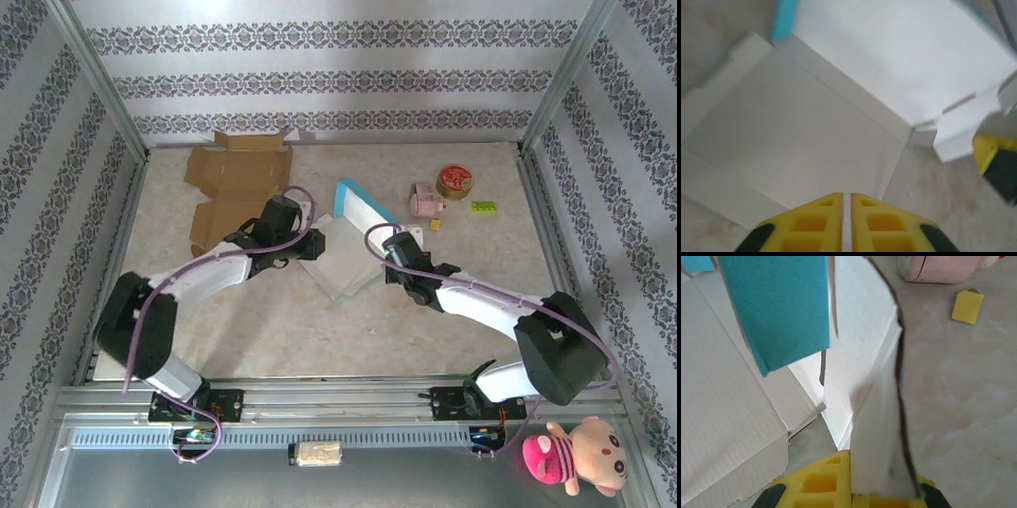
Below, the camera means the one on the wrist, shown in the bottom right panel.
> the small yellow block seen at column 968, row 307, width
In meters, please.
0.024
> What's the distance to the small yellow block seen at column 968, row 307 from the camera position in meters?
0.195
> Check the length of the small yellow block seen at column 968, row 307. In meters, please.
0.033
